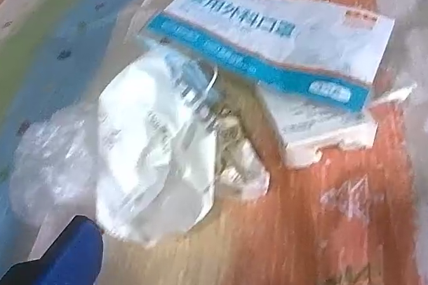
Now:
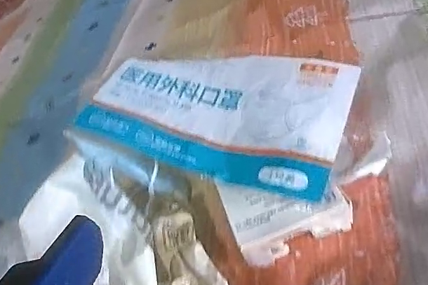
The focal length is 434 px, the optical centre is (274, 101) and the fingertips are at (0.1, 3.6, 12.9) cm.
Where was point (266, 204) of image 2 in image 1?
[309, 115]
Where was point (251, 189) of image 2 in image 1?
[301, 98]
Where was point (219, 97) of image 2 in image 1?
[275, 26]
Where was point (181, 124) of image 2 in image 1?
[242, 42]
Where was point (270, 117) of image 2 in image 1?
[320, 45]
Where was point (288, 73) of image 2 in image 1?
[335, 15]
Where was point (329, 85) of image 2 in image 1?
[370, 28]
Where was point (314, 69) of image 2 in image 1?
[357, 16]
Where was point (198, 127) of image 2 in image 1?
[256, 46]
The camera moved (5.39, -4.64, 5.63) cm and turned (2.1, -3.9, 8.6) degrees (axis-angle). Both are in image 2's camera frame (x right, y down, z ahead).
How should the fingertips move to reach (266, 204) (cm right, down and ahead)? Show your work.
Match in image 1: (309, 115)
Lens distortion: small
With the camera's turn undone = (309, 115) rotated by (-2.1, 3.9, -8.6) degrees = (342, 123)
Shift in y = 123 - 204 = -81 px
Pixels from centre = 123 - 101 = 22 px
Depth = (focal length × move down - pixels from centre × move ahead) / shift = (434 × (-4.64) - 22 × 5.63) / (-81) = (-2013.76 - 123.86) / (-81) = -2137.62 / (-81) = 26.4 cm
Right of the camera ≈ -0.4 cm
Down from the camera ≈ 6.4 cm
From the fingertips = (right, down, depth) - fingertips = (-0.4, 6.4, 26.4) - (0.1, 3.6, 12.9) = (-0.5, 2.8, 13.5) cm
Between the fingers? no
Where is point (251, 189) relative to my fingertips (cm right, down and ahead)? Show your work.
Match in image 1: (301, 98)
Lens distortion: small
With the camera's turn undone = (301, 98) rotated by (-2.1, 3.9, -8.6) degrees = (331, 108)
Shift in y = 108 - 189 = -81 px
Pixels from centre = 108 - 101 = 7 px
Depth = (focal length × move down - pixels from centre × move ahead) / shift = (434 × (-4.64) - 7 × 5.63) / (-81) = (-2013.76 - 39.41) / (-81) = -2053.17 / (-81) = 25.3 cm
Right of the camera = (x - centre x) × depth / focal length = (251 - 274) × 25.3 / 434 = -1.3 cm
Down from the camera = (y - centre y) × depth / focal length = (189 - 101) × 25.3 / 434 = 5.1 cm
From the fingertips = (right, down, depth) - fingertips = (-1.3, 5.1, 25.3) - (0.1, 3.6, 12.9) = (-1.4, 1.5, 12.4) cm
Between the fingers? no
